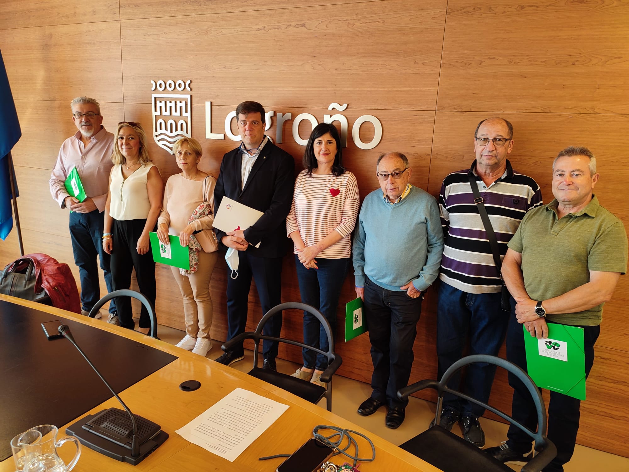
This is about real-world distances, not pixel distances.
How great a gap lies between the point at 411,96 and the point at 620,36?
45.1 inches

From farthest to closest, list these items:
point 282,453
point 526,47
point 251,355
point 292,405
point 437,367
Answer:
1. point 251,355
2. point 437,367
3. point 526,47
4. point 292,405
5. point 282,453

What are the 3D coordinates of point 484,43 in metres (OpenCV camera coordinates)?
(1.04, -1.17, 2.54)

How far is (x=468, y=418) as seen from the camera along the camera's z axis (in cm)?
269

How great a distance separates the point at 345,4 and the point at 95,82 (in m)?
2.54

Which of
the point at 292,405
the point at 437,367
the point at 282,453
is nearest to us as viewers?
the point at 282,453

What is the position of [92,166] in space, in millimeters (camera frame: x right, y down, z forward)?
(-2004, -623, 3760)

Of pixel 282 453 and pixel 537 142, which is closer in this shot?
pixel 282 453

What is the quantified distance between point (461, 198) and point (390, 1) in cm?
139

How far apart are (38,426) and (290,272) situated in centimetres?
226

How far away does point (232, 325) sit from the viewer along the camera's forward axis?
3.42m

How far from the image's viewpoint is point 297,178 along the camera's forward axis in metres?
3.06

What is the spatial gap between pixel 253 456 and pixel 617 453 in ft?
8.45

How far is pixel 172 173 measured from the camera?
3766 mm

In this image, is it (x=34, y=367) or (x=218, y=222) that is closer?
(x=34, y=367)

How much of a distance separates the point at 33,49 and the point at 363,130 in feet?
11.9

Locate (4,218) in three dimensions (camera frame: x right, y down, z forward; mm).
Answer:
(-2975, -167, 3992)

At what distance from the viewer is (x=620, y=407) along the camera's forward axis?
2.58m

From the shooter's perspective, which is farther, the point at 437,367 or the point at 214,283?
the point at 214,283

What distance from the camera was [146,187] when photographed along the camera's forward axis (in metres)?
3.49

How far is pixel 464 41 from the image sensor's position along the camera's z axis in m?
2.58

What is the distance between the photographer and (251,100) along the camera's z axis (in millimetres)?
3320

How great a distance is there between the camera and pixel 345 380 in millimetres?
3291
